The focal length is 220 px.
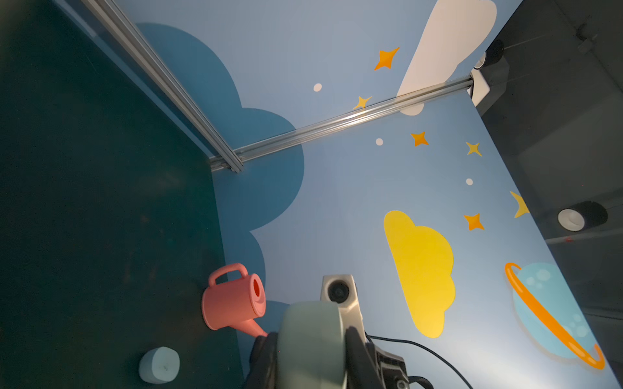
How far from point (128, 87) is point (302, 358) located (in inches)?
22.01

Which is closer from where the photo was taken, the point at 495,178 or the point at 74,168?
the point at 74,168

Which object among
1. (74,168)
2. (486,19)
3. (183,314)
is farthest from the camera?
(486,19)

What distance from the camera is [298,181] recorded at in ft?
2.269

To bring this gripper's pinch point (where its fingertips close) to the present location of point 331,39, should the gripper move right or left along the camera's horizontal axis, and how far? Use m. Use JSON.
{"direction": "right", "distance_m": 0.055}

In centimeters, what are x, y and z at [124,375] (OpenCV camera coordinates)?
(-23.8, 19.9, 28.1)

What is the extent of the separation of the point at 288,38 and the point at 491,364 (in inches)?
34.87

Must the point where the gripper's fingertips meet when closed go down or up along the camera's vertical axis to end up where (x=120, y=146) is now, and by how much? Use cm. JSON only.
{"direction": "up", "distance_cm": 15.4}

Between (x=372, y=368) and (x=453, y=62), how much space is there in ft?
2.783

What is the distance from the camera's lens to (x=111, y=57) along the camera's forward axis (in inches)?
15.54

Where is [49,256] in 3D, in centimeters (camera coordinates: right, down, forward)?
(-28.0, 4.5, 23.7)

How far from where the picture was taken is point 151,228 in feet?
1.287

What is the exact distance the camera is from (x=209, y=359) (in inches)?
18.26

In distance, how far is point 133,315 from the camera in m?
0.315

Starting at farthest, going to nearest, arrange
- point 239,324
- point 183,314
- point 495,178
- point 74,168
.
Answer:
point 495,178 → point 239,324 → point 183,314 → point 74,168

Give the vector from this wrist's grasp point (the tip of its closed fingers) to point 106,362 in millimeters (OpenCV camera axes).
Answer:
(-246, 122, 170)

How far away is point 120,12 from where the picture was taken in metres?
0.344

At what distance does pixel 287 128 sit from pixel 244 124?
13.5cm

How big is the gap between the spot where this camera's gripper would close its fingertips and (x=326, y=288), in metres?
0.124

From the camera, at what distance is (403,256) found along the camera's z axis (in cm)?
62.3

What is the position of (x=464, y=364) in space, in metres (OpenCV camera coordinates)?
(0.407, 0.367, 0.560)

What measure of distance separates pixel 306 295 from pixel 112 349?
42.7 centimetres

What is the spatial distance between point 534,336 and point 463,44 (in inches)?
29.53

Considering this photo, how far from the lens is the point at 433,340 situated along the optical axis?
576 millimetres

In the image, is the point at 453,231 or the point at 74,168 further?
the point at 453,231

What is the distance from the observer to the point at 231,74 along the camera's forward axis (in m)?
0.504
